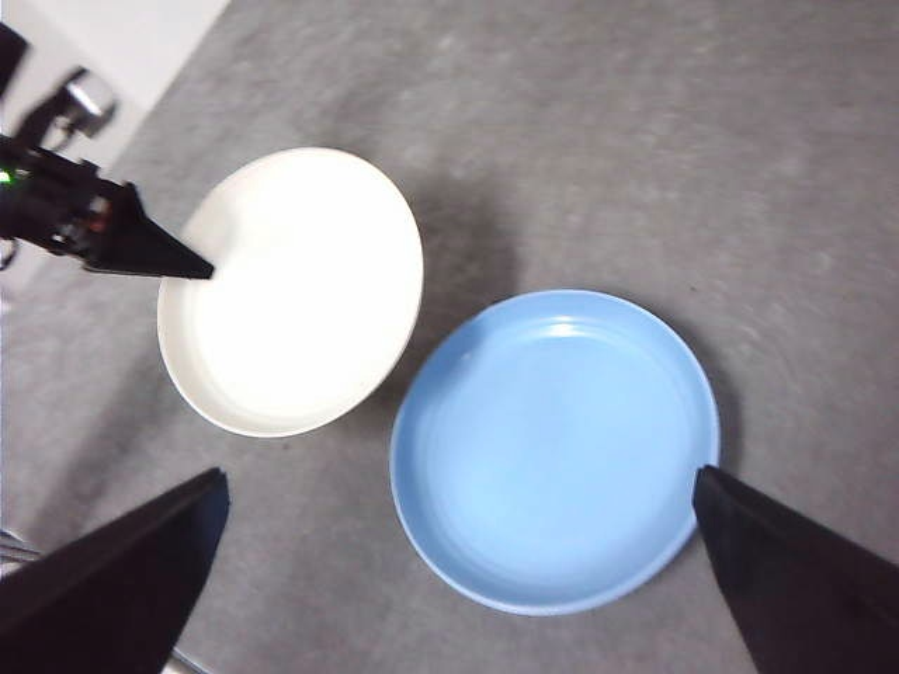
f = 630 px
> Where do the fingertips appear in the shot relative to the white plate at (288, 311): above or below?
below
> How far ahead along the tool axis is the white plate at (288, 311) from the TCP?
approximately 0.324 meters
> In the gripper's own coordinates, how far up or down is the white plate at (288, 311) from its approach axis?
down: 0.075 meters
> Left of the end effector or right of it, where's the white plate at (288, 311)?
left
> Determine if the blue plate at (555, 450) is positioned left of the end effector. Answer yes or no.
no
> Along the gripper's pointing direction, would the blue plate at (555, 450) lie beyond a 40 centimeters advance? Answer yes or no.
no
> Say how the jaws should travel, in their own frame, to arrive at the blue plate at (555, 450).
right: 0.058 meters / down: 0.136 meters / forward: 0.236 meters
